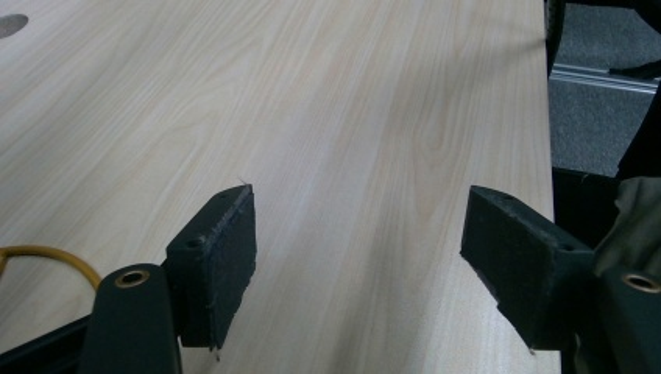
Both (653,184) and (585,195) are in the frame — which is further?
(585,195)

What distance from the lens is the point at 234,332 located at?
0.166 m

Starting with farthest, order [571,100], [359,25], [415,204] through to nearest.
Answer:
[571,100] > [359,25] > [415,204]

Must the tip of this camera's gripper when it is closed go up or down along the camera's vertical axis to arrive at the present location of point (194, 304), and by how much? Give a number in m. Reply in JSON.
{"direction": "down", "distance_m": 0.018}

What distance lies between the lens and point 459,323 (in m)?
0.162

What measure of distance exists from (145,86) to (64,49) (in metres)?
0.116

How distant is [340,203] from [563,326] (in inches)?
5.53

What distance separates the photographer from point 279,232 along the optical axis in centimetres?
19.5

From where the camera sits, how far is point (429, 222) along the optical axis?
7.58 inches

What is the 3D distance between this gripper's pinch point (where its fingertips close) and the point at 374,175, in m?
0.103

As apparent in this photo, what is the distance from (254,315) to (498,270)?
0.124 metres

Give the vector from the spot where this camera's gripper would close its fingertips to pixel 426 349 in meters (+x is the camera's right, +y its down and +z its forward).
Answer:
(0.035, 0.068, 0.043)

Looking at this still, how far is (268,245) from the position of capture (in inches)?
7.52

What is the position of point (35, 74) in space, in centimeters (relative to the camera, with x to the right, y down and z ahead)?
(-26.2, -10.1, 29.8)

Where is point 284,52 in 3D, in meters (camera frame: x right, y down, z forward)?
(-0.040, -0.117, 0.291)

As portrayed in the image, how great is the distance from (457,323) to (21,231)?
0.259 meters

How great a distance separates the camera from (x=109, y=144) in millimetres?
244

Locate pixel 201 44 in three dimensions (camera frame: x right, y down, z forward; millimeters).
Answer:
(-117, -130, 307)

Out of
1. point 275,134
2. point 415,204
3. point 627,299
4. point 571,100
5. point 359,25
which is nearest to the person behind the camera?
point 627,299

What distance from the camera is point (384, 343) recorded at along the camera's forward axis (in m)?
0.159

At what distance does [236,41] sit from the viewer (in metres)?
0.305

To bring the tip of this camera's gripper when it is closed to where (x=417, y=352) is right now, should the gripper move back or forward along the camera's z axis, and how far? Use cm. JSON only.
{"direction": "forward", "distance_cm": 4.2}

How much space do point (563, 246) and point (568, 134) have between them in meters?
1.258

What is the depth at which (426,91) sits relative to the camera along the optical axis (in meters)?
0.253

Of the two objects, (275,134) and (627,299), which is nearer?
(627,299)

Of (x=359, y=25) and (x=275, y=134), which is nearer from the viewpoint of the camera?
(x=275, y=134)

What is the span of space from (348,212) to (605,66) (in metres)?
1.548
